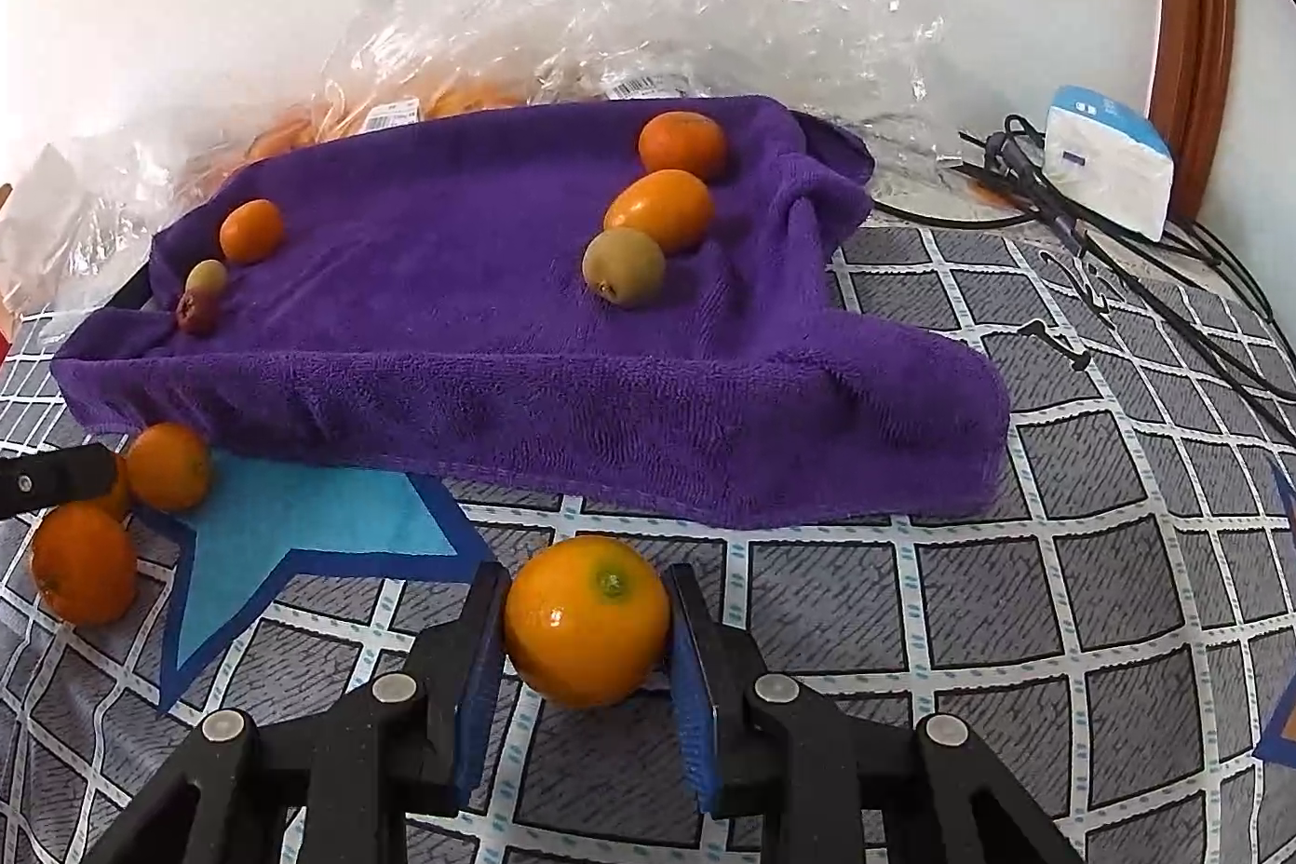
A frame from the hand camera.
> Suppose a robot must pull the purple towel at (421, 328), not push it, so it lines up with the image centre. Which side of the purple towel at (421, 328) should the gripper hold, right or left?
right
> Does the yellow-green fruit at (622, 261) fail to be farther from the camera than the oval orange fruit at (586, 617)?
no
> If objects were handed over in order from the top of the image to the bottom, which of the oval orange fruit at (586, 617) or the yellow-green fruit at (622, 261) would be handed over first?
the yellow-green fruit
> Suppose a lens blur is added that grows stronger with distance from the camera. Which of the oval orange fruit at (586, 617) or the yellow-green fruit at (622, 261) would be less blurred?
the oval orange fruit
